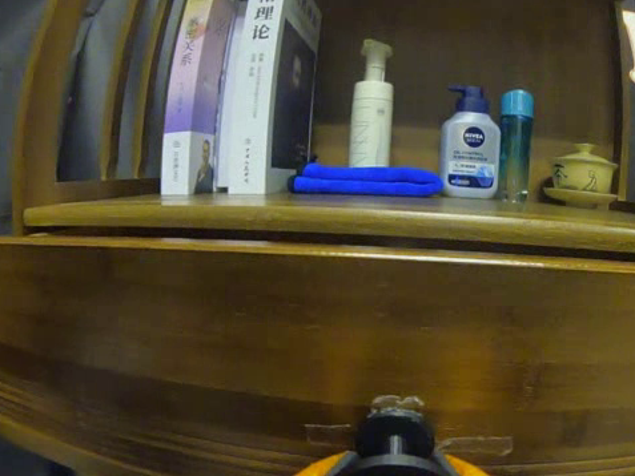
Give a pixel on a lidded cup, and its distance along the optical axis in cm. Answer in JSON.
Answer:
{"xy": [583, 173], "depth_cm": 39.0}

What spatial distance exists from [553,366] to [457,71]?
0.482 m

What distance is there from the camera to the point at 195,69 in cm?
35.0

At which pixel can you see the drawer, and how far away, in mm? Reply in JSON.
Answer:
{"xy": [409, 360], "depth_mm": 137}

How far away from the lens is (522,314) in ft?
0.415

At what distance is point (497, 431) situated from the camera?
0.133 m

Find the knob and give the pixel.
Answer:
(396, 467)

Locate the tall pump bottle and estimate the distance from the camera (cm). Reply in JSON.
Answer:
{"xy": [370, 105], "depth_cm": 42.7}

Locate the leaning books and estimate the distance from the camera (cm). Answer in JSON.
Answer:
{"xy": [249, 85], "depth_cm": 35.2}

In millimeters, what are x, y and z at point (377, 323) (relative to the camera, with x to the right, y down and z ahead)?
(19, 32, 138)

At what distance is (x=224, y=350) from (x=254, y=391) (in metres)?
0.021

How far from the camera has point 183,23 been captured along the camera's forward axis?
348mm

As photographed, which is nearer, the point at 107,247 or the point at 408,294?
the point at 408,294

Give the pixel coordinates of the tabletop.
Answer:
[409,224]

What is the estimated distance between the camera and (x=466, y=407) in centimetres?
13.4

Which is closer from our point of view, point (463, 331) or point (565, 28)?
point (463, 331)

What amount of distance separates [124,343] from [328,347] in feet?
0.290

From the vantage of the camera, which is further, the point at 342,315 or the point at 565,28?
the point at 565,28

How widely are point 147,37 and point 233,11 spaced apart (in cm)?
9.0

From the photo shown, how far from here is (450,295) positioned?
0.131 metres

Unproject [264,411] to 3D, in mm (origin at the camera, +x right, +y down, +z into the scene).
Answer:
(-23, 74, 153)

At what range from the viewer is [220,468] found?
163 mm

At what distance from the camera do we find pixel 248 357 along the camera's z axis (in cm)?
15.1
